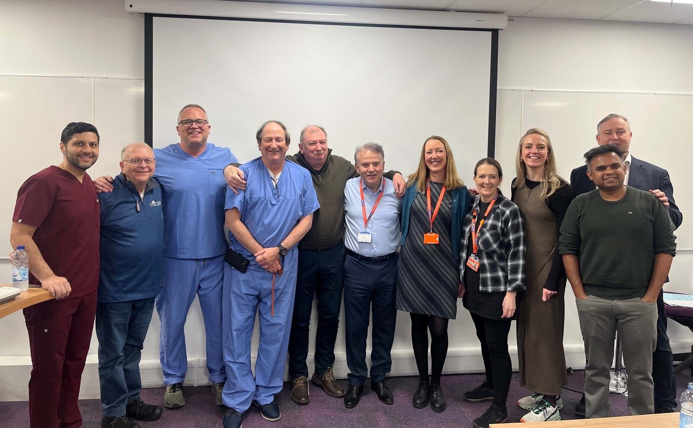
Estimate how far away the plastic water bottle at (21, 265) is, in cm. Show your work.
Edge pixels: (21, 245), (21, 290)
Real size ~ 20.8 cm
Size in pixels = 290 - 245 = 45 px
Focal length ~ 420 px
Distance from the camera = focal length * real size / size in pixels = 420 * 20.8 / 45 = 194.1 cm
